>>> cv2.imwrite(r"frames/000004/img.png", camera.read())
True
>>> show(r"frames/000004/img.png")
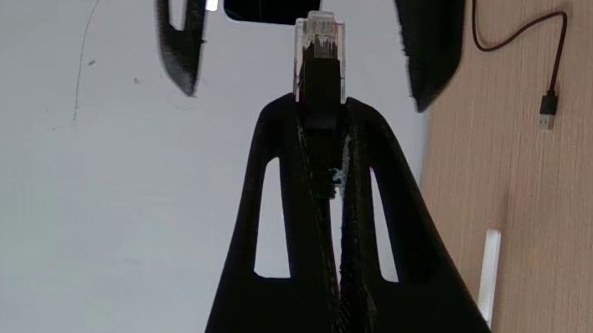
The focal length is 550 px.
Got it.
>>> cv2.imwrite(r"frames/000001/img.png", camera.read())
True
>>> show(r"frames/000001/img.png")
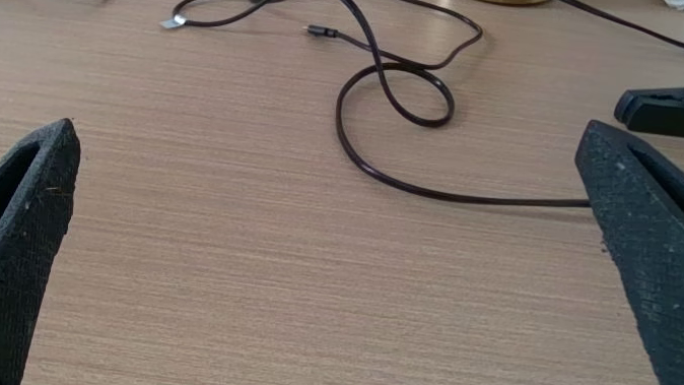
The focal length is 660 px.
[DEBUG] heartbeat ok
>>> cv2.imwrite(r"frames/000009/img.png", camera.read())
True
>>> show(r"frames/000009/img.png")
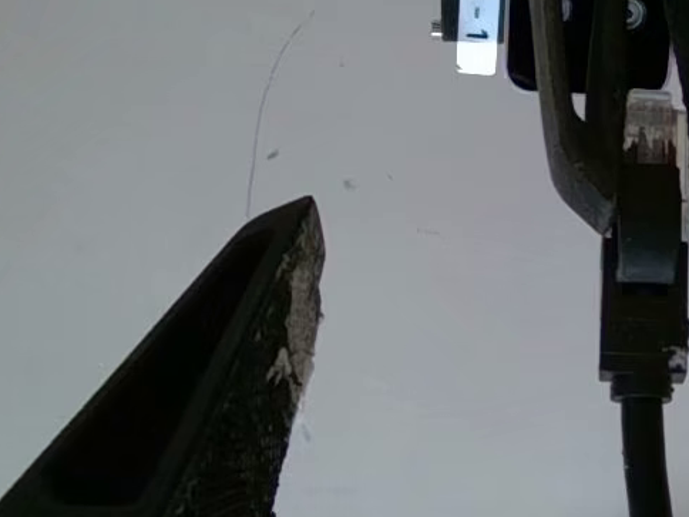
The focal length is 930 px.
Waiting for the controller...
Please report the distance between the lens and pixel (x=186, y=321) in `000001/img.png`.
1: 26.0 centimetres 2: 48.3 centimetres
1
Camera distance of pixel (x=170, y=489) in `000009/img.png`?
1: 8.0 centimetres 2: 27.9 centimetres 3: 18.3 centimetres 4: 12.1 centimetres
1
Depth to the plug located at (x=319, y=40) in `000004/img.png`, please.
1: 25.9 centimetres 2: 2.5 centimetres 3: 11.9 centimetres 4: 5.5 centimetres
3
